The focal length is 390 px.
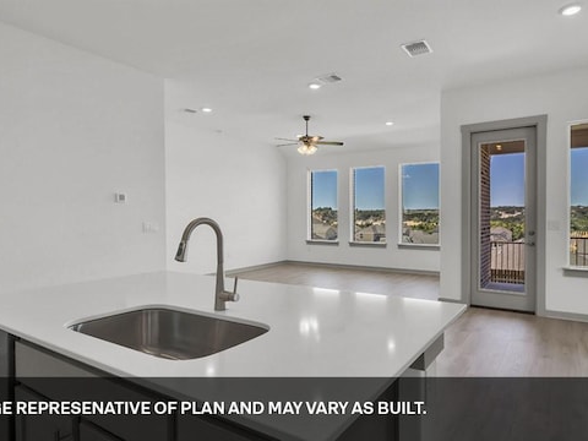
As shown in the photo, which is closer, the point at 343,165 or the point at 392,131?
the point at 392,131

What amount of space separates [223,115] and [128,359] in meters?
5.75

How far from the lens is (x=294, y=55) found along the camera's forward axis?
13.1ft

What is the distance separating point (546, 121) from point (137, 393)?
4933mm

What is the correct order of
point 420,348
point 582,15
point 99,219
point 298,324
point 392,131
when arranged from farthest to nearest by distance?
1. point 392,131
2. point 99,219
3. point 582,15
4. point 298,324
5. point 420,348

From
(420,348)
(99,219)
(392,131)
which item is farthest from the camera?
(392,131)

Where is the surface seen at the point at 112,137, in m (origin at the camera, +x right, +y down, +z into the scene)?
(-1.87, -0.86, 4.21)

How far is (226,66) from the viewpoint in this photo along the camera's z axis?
4358 mm

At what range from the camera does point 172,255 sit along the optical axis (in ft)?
22.2

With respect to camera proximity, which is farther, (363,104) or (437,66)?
(363,104)

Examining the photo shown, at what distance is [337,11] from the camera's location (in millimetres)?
3088

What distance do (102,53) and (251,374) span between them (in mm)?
4102

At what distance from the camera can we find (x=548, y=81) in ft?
14.0

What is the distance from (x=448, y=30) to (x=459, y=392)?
296cm

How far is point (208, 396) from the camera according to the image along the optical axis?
0.86 metres

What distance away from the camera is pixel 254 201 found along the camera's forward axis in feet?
28.4

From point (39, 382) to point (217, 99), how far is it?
188 inches

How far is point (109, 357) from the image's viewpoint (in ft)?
3.61

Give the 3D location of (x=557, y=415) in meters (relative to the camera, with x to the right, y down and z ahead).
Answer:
(1.59, 1.17, 2.20)

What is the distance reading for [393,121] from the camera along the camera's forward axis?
21.5 ft

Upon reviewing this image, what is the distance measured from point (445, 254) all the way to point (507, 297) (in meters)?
0.91

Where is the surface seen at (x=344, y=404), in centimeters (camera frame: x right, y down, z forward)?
(11, 38, 80)
